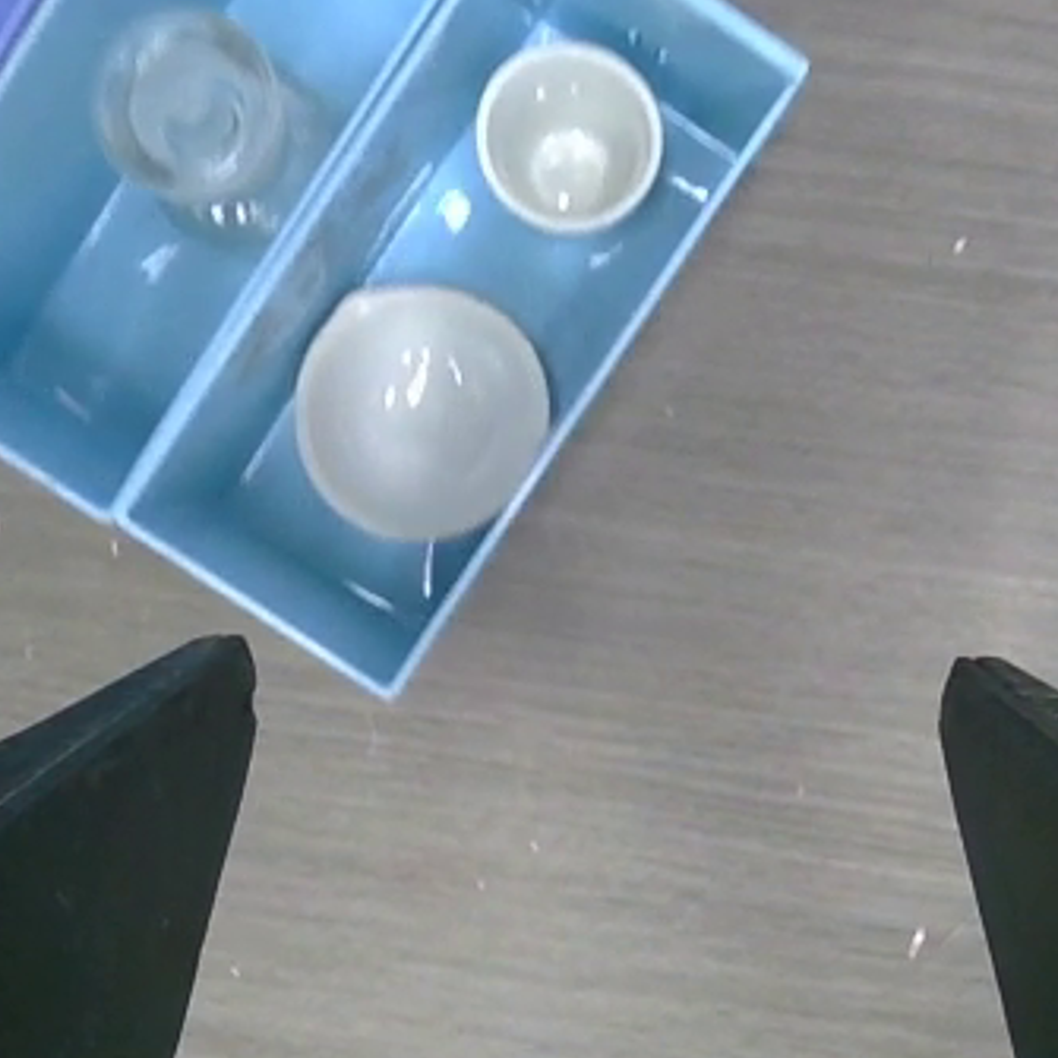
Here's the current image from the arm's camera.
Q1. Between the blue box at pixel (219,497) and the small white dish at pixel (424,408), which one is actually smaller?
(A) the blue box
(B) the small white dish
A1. B

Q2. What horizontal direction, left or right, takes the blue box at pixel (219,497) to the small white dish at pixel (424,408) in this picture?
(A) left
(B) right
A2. B

